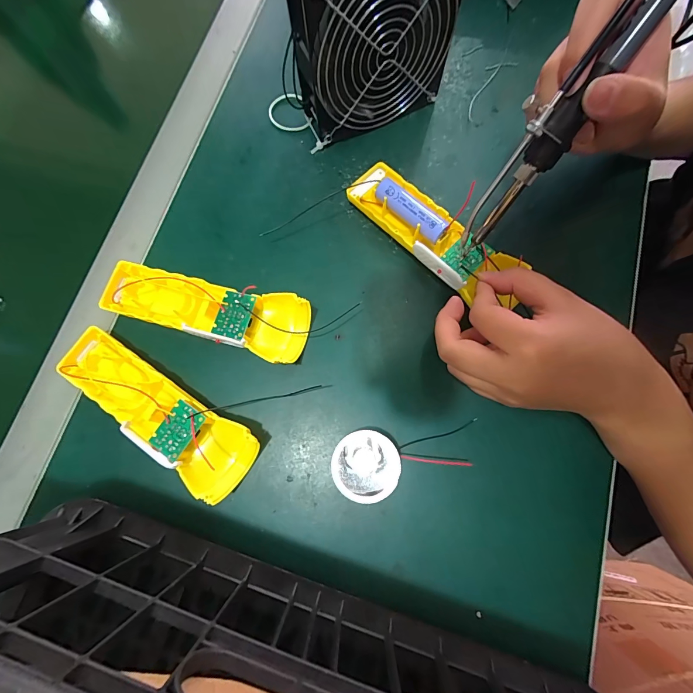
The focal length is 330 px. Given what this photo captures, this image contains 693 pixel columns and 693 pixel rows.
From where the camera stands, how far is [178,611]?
0.168 meters

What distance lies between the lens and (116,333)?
0.897ft

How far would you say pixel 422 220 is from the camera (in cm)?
25.1

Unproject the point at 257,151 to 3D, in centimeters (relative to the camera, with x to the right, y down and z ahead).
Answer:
(-8.2, -18.1, 30.7)

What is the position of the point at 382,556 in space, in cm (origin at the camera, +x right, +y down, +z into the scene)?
(2.5, 14.5, 22.8)

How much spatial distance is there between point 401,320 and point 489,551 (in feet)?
0.587

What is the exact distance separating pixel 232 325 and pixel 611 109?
10.32 inches

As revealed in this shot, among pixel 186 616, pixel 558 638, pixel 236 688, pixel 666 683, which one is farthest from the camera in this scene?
pixel 666 683

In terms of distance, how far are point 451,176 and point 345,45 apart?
0.129 m

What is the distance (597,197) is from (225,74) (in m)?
0.369

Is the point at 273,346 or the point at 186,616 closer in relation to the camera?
the point at 186,616

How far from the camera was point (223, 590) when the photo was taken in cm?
22.2

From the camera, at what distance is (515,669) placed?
0.203 metres

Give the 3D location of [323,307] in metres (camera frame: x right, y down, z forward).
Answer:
(-0.019, -0.032, 0.273)

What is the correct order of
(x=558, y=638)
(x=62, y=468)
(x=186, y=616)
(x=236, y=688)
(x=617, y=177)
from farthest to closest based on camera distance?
(x=617, y=177) > (x=62, y=468) > (x=558, y=638) > (x=186, y=616) > (x=236, y=688)

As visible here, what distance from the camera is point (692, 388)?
8.83 inches

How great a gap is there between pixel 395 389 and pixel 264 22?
15.27 inches

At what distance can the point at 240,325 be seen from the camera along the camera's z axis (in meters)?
0.243

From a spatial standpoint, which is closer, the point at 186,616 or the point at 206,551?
the point at 186,616

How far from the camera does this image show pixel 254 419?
0.254 m

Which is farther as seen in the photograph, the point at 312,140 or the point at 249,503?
the point at 312,140

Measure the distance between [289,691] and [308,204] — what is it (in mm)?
316

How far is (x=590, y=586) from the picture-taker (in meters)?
0.224
